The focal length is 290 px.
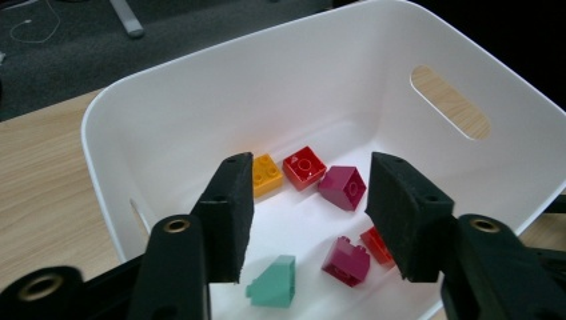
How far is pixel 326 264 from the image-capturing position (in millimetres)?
239

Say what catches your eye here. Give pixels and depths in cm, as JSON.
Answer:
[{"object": "magenta brick", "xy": [346, 260], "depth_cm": 23.6}, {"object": "mint green sloped brick", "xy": [274, 286], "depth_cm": 22.8}]

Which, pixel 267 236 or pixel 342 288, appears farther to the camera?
pixel 267 236

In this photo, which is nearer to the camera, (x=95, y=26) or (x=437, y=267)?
(x=437, y=267)

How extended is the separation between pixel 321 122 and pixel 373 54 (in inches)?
3.52

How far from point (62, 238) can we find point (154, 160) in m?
0.128

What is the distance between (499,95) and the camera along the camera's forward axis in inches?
8.21

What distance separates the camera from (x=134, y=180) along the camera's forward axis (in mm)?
197

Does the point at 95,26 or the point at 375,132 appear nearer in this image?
the point at 375,132

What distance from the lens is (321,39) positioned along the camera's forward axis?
231 mm

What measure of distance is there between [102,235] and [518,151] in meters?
0.346

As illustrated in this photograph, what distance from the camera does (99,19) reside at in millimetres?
1346

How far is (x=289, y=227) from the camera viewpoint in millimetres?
275

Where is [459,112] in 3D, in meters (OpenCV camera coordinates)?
(0.232, -0.063, 0.379)

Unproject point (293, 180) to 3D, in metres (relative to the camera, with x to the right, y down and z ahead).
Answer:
(0.010, 0.020, 0.289)

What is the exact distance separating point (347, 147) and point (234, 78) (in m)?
0.165

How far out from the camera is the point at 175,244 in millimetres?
64

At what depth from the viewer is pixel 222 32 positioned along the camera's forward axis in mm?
1379
